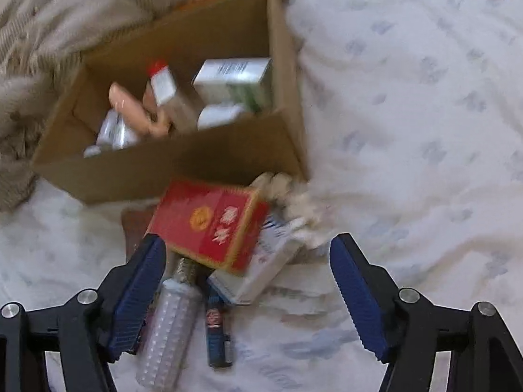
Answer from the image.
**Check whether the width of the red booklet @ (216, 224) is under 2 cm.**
No

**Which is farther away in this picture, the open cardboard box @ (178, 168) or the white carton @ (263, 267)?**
The open cardboard box

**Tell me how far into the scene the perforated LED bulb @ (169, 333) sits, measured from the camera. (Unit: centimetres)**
19 cm

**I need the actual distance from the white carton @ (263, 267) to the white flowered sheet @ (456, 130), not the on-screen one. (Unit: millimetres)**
205 mm

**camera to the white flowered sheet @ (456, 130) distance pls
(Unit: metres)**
0.21 m

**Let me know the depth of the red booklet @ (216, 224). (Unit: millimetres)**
185 mm

